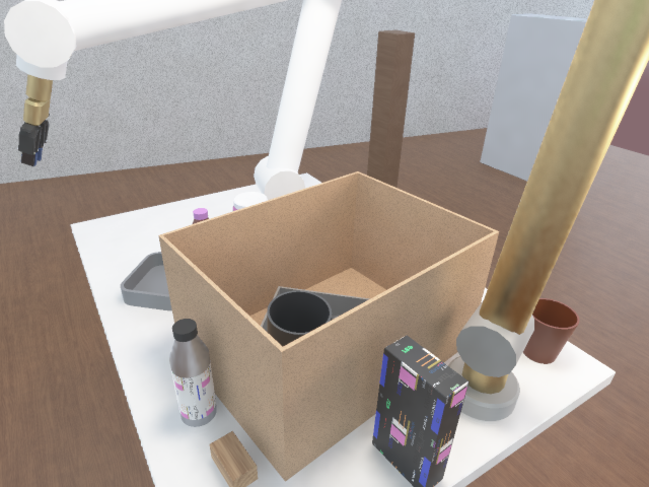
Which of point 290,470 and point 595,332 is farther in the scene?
point 595,332

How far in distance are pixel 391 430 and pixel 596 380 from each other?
382 millimetres

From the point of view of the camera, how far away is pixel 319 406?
1.805 ft

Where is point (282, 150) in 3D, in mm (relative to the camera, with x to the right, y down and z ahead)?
(-98, -214, 1051)

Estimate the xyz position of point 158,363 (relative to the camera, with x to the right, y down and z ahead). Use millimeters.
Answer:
(-269, 195, 731)

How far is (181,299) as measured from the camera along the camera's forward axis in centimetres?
66.5

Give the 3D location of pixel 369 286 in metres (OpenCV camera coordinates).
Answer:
(0.090, 0.087, 0.926)

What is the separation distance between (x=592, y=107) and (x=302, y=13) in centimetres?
68.4

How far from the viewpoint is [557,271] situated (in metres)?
2.648

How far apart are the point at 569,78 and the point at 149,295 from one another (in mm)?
726

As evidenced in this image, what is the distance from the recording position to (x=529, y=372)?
742 mm

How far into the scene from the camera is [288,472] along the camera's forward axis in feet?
1.854

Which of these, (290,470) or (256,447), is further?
(256,447)

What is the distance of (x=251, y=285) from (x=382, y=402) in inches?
13.24

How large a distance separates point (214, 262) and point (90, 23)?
0.467m

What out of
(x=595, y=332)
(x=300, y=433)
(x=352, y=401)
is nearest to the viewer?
(x=300, y=433)

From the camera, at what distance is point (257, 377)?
0.531 metres

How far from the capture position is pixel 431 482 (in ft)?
1.828

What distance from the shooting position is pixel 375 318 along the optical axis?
1.810 feet

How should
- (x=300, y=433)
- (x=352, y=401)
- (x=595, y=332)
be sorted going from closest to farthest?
(x=300, y=433)
(x=352, y=401)
(x=595, y=332)

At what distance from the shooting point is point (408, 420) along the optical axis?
1.758 feet

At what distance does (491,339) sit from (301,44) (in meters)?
0.704

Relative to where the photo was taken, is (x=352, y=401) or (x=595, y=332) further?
(x=595, y=332)
